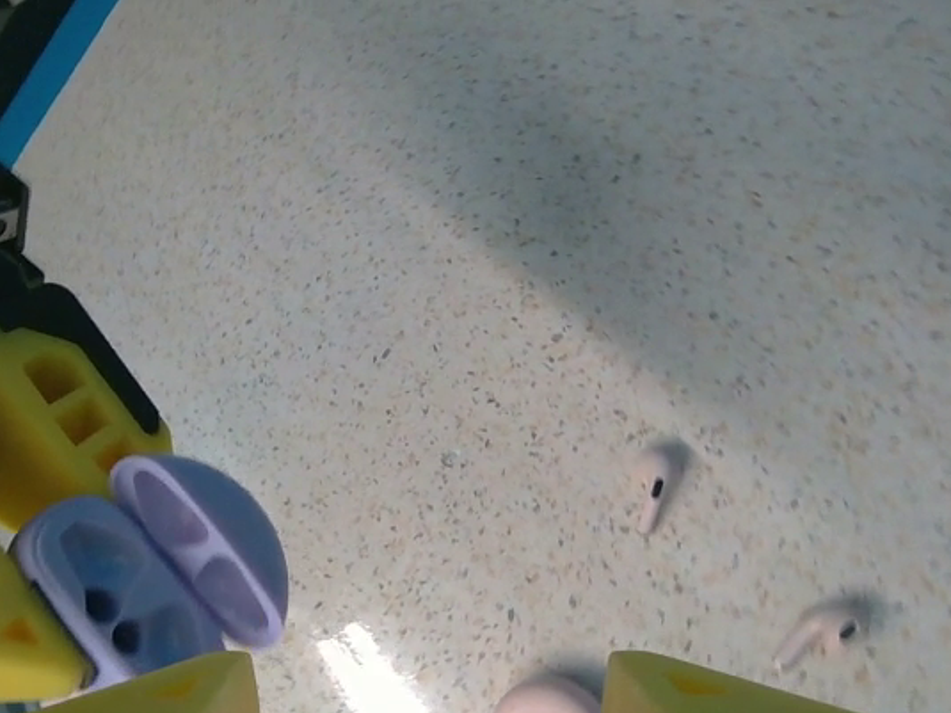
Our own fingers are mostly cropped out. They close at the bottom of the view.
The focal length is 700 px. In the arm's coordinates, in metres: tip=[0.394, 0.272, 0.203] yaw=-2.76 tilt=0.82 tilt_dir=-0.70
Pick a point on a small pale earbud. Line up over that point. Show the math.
Small pale earbud: pixel (829, 624)
Going straight down, the gripper lands at: (658, 630)
Offset right in the picture ≈ 0.056 m
Offset up in the picture ≈ 0.002 m
Picture right, in the arm's axes = (cos(yaw), sin(yaw)) = (cos(-2.76), sin(-2.76)) = (-0.928, -0.372)
Picture up, in the arm's axes = (-sin(yaw), cos(yaw)) = (0.372, -0.928)
Move = offset right * picture right + offset up * picture up = 0.056 * (-0.928, -0.372) + 0.002 * (0.372, -0.928) = (-0.051, -0.023) m
Target = tip + move = (0.394, 0.272) + (-0.051, -0.023) = (0.343, 0.249) m
Distance to move = sqrt((-0.051)^2 + (-0.023)^2) = 0.056 m
Lined up to begin with (within 0.02 m)? 0.056 >= 0.02, so no
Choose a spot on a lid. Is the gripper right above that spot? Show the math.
Lid: pixel (212, 530)
Going straight down, the gripper lands at: (658, 630)
Offset right in the picture ≈ -0.051 m
Offset up in the picture ≈ 0.024 m
Picture right, in the arm's axes = (cos(yaw), sin(yaw)) = (cos(-2.76), sin(-2.76)) = (-0.928, -0.372)
Picture up, in the arm's axes = (-sin(yaw), cos(yaw)) = (0.372, -0.928)
Move = offset right * picture right + offset up * picture up = -0.051 * (-0.928, -0.372) + 0.024 * (0.372, -0.928) = (0.056, -0.003) m
Target = tip + move = (0.394, 0.272) + (0.056, -0.003) = (0.450, 0.269) m
Distance to move = sqrt(0.056^2 + (-0.003)^2) = 0.056 m
Lined up (within 0.02 m)? 0.056 >= 0.02, so no
